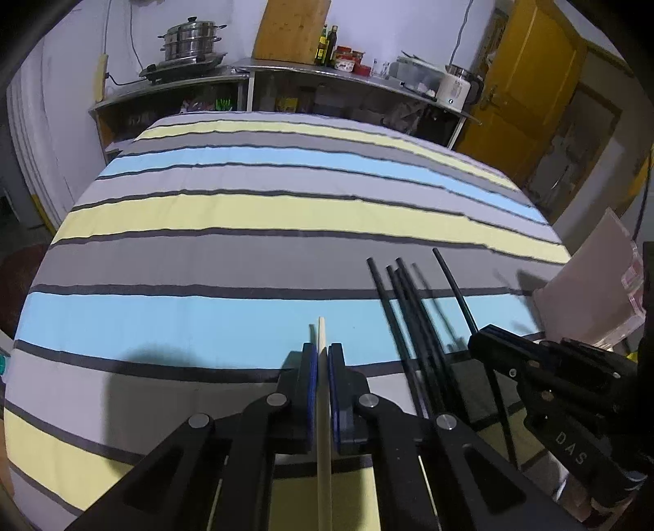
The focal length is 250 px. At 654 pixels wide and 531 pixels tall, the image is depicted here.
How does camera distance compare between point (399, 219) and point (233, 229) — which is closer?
point (233, 229)

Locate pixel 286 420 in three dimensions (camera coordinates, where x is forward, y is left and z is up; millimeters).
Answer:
(73, 12, -44)

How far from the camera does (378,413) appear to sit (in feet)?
0.240

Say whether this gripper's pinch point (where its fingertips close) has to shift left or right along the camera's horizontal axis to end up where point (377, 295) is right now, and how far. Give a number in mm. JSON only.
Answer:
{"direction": "right", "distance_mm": 36}

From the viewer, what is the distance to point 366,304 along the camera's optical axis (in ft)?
0.527

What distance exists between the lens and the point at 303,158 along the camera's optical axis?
0.837ft

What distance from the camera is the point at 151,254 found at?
0.486ft

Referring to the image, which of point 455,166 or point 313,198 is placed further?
point 455,166

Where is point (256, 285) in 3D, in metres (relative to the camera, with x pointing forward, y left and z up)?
(0.153, 0.042, 0.000)

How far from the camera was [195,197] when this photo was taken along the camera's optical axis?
188 mm

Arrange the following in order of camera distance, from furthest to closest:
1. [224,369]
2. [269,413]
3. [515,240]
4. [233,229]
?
[515,240] → [233,229] → [224,369] → [269,413]

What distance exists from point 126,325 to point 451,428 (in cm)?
17.0

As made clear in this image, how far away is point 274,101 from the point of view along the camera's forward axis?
1013 mm

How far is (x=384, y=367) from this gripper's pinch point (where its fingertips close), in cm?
3.9

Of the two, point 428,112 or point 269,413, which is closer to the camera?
point 269,413

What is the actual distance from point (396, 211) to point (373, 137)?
0.203 m

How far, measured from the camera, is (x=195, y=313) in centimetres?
13.3

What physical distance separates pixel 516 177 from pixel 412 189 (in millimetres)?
1873

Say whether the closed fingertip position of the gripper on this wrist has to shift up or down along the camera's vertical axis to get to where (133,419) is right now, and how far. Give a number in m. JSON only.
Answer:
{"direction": "down", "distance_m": 0.037}

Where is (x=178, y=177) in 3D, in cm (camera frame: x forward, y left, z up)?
(20.2, 14.5, 10.8)

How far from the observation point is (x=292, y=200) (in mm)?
206

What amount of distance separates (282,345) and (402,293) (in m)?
0.090

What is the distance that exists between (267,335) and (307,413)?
6.7 centimetres

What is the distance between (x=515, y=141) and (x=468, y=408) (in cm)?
182.2

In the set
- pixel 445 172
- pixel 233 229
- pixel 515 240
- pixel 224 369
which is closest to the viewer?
pixel 224 369

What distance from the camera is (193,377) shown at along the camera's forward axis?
11.3cm

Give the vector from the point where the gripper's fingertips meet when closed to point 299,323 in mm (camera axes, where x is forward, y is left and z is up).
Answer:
(14, 14, 13)
